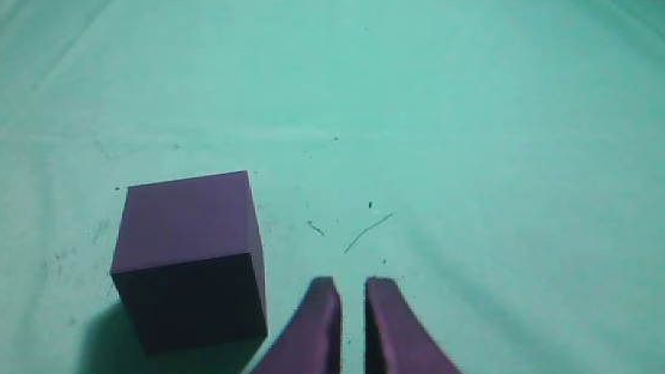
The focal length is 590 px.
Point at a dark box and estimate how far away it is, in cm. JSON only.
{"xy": [188, 269], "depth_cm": 23.6}
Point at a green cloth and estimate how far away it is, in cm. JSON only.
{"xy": [526, 104], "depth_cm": 41.0}
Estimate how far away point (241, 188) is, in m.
0.272
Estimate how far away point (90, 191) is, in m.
0.359
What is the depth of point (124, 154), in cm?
38.8
